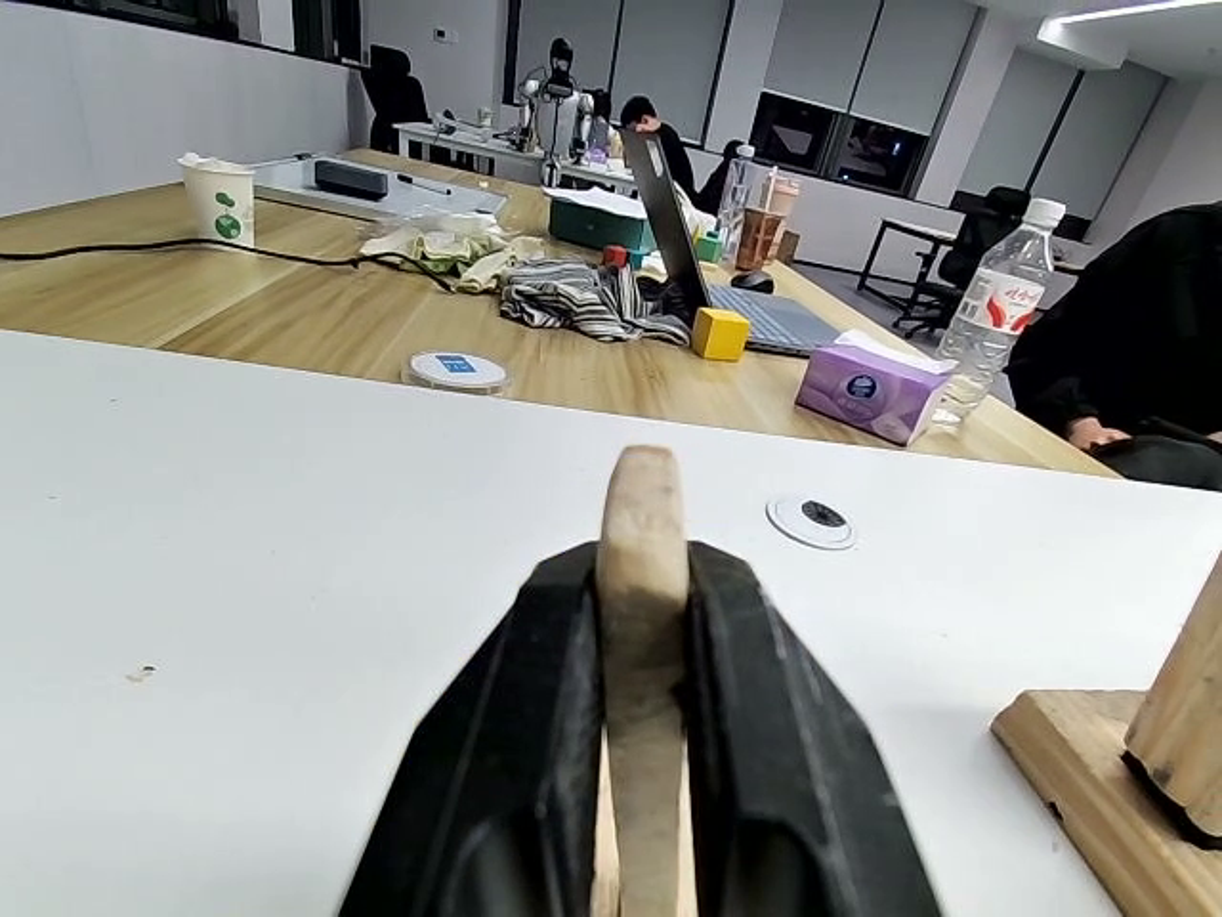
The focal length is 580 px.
### To pick up the purple cardboard tissue box, how wide is it across?
It's about 3.1 inches across.

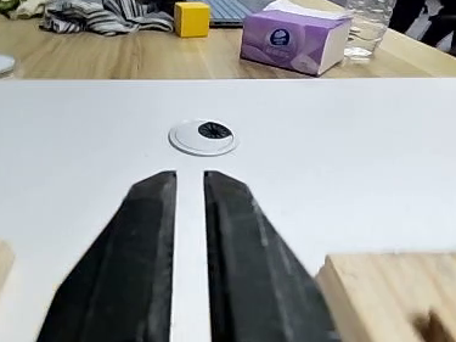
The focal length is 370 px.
### To pick up the tissue box at pixel <305, 44>, how wide is it across?
It's about 2.7 inches across.

